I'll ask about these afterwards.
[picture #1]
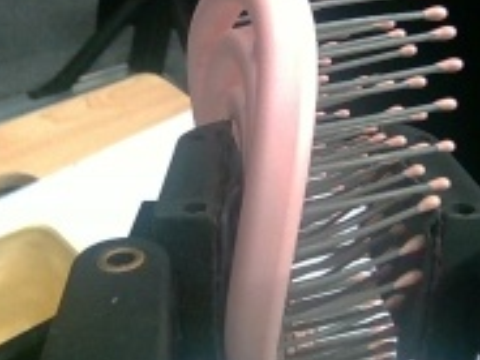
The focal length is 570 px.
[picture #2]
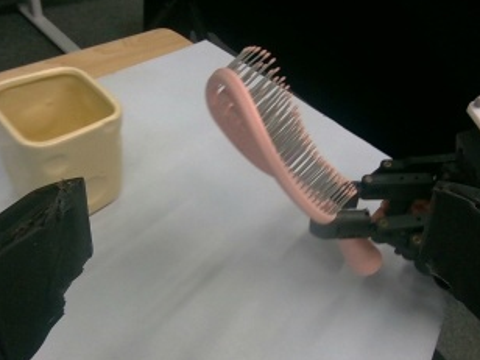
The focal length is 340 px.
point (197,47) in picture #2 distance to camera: 22.4 in
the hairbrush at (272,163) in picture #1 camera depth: 2.8 in
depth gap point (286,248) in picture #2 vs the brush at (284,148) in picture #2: 6.5 in
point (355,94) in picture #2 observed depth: 41.2 in
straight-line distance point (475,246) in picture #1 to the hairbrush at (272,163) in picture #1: 1.2 in
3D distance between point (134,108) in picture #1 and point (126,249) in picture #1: 22.3 in
